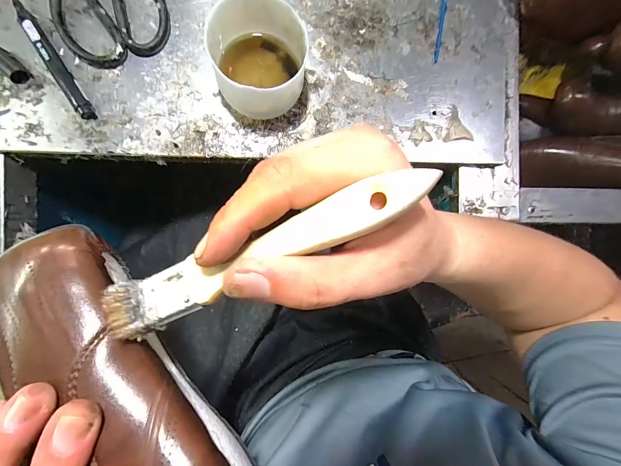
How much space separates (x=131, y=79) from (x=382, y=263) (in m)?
0.327

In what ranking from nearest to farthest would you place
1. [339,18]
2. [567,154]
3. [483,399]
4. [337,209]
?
[337,209], [483,399], [339,18], [567,154]

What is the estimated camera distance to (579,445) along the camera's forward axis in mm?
180

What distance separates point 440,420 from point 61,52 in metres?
0.497

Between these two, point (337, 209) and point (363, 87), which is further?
point (363, 87)

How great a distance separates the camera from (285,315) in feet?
1.380

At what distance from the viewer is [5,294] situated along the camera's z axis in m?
0.133

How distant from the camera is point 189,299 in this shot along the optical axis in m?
0.119

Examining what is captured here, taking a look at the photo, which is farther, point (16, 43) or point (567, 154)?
point (567, 154)

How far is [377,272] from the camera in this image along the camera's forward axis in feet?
0.386

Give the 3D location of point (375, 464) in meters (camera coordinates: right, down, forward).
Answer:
(0.051, 0.182, 0.217)

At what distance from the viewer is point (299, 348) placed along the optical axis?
0.388 meters

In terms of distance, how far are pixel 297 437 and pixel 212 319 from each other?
0.218 m

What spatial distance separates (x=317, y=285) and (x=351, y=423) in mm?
231

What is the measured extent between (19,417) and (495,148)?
459 mm

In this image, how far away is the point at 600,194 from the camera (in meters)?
0.380

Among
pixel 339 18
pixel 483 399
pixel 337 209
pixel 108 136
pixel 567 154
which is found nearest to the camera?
pixel 337 209

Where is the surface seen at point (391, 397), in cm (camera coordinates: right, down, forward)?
(8.1, 16.5, 27.7)

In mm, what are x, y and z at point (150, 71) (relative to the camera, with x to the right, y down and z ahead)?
(-168, -170, 293)

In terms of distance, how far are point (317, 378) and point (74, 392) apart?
0.268 metres

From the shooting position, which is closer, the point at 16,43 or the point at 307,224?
the point at 307,224

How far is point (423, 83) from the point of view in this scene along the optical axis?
13.27 inches

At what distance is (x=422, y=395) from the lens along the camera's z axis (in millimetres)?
261
